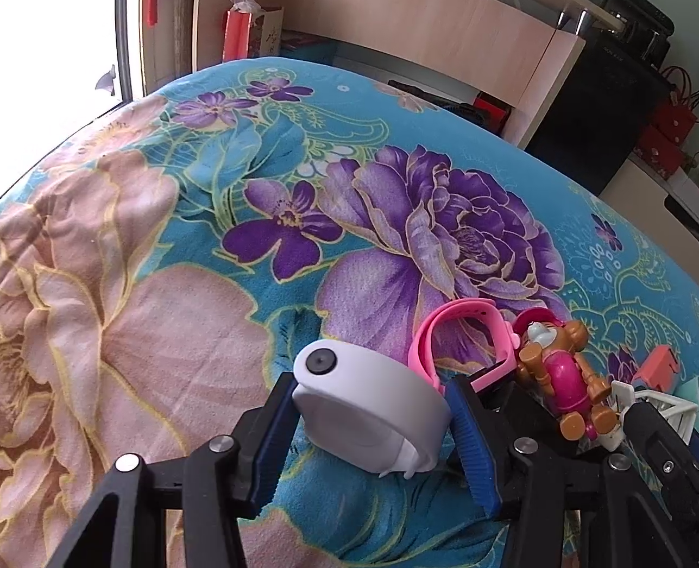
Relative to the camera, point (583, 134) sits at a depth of 882 mm.
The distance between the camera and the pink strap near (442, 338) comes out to 168 mm.
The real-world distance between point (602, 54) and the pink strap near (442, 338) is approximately 1174 mm.
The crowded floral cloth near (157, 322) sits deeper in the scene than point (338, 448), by 21 mm.
